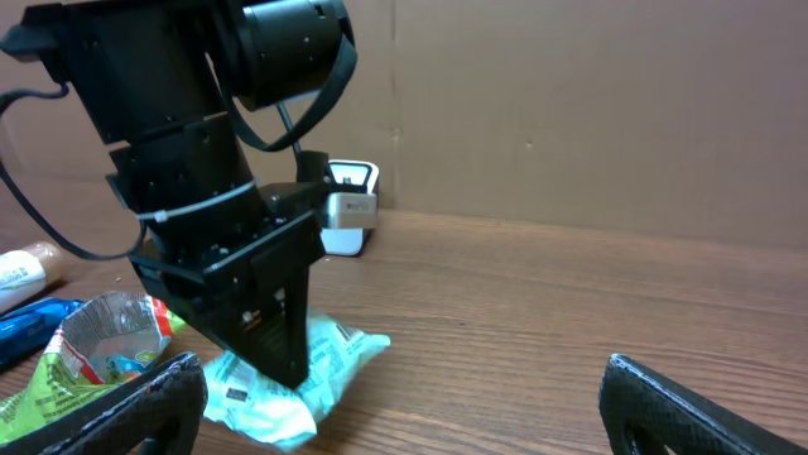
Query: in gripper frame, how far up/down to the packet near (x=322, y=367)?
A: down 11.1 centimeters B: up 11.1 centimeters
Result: A
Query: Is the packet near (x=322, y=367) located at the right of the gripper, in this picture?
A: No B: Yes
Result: A
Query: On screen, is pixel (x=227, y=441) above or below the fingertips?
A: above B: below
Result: B
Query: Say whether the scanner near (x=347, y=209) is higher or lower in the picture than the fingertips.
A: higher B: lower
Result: A
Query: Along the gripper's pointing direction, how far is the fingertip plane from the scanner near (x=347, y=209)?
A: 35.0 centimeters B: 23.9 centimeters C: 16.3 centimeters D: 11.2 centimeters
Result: C
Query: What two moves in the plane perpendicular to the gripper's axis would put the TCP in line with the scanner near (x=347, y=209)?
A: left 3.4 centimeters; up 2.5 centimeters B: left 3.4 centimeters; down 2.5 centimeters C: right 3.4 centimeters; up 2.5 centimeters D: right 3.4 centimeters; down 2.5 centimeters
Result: B
